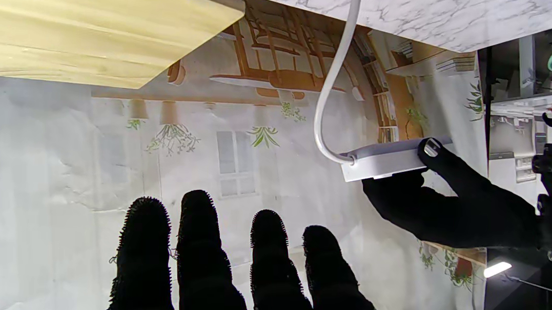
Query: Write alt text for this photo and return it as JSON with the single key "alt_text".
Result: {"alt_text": "Wrist-camera view of black gripper fingers, with another black hand holding a white object attached to a white cord, in front of a backdrop showing a room with plants and wooden furniture."}
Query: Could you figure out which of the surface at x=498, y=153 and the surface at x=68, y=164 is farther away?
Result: surface at x=498, y=153
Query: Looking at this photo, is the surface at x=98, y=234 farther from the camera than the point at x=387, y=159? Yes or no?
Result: Yes
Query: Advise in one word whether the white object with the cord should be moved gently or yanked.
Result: Gently
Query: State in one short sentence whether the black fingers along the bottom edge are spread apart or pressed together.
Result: The fingers are spread apart, with gaps between them.
